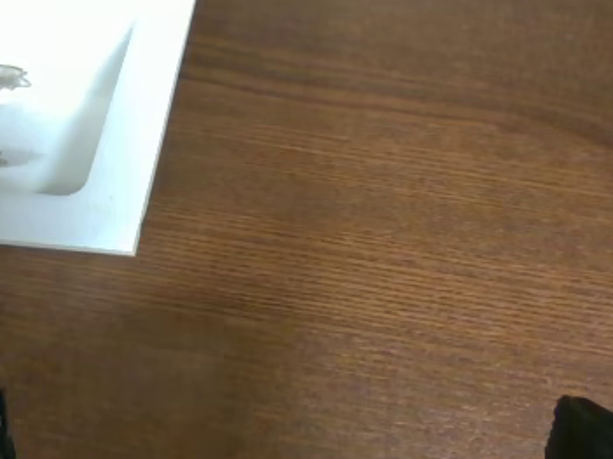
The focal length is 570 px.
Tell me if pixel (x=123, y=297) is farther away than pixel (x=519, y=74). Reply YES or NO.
NO
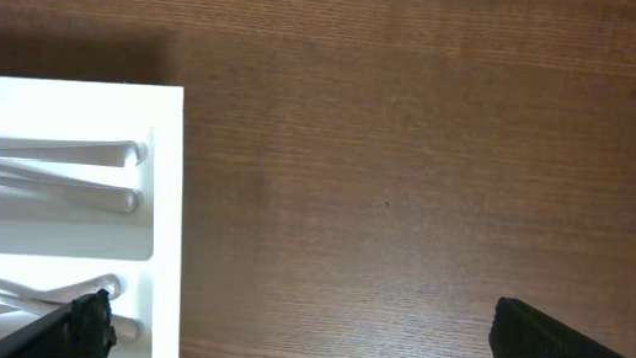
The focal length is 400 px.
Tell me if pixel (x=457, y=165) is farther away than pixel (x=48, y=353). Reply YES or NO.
YES
